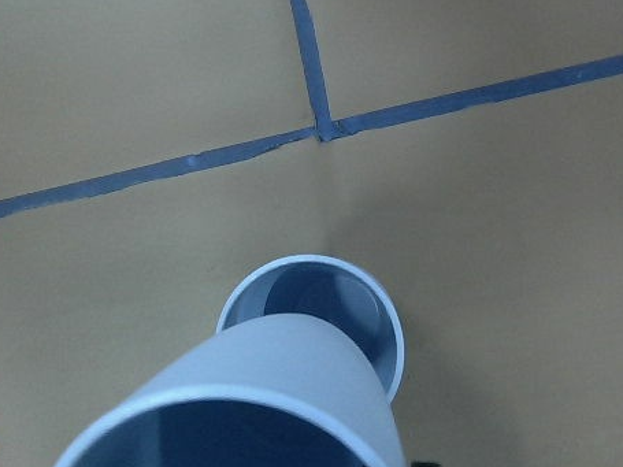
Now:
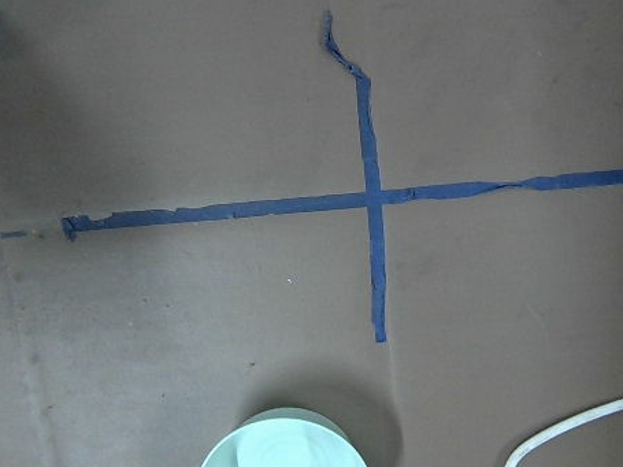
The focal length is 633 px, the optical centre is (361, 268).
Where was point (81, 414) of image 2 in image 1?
out of view
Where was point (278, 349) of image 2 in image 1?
out of view
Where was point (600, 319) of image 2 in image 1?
out of view
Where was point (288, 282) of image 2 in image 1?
out of view
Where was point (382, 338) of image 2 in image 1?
out of view
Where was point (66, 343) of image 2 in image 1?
out of view
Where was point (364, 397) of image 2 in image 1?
out of view
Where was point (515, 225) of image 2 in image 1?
out of view
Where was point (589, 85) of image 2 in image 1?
out of view
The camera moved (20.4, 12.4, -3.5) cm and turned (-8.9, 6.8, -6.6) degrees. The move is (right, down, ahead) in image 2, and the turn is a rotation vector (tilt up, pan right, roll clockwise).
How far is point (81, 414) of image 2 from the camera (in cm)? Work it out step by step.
Same point in image 1: out of view, so can't triangulate
Estimated depth ≈ 44.8 cm
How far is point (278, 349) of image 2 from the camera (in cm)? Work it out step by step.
Same point in image 1: out of view, so can't triangulate
Estimated depth ≈ 44.4 cm
